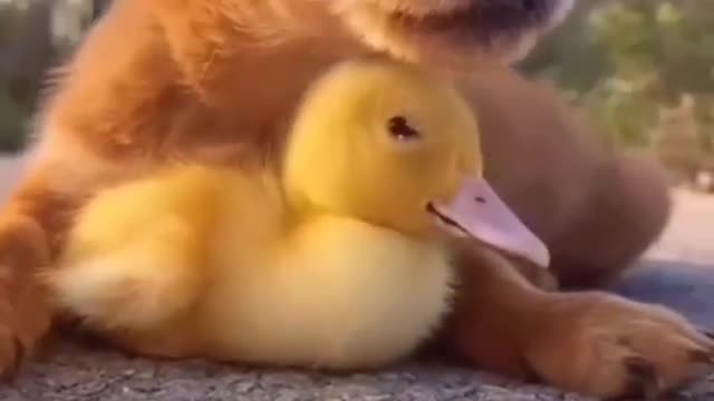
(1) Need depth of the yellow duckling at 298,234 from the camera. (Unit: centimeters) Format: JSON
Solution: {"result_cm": 42.0}
